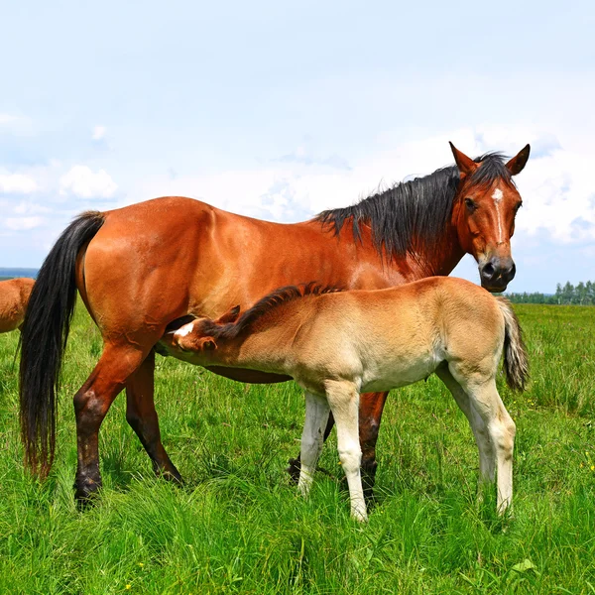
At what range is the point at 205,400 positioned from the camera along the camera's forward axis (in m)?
7.31

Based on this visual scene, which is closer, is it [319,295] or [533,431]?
[319,295]

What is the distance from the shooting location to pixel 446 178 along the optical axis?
5516 millimetres

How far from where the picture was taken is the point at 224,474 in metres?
4.91

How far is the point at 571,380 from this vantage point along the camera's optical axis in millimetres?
7801

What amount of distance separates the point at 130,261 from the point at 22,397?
1411 millimetres

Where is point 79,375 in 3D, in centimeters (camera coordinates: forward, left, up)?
(827, 279, -100)

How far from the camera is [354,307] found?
455cm

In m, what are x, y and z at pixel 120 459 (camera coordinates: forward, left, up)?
(5.32, 1.46, -1.34)

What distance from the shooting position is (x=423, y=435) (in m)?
6.40

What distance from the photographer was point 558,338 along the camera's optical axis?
11.3 m

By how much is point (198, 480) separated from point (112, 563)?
60.9 inches

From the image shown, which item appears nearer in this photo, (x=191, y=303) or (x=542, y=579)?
(x=542, y=579)

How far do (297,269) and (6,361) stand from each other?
241 inches

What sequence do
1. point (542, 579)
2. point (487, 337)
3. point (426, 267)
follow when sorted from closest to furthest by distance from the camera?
point (542, 579) → point (487, 337) → point (426, 267)

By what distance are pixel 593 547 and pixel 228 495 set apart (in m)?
2.33

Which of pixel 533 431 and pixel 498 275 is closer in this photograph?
pixel 498 275

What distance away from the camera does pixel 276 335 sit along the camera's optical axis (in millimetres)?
4625

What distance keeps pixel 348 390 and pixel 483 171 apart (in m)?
2.18

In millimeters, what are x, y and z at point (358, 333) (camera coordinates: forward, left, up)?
(4445, -420, -249)

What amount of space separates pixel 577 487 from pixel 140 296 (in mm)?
3351

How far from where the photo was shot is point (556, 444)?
6066mm

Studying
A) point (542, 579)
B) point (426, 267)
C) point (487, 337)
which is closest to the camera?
point (542, 579)
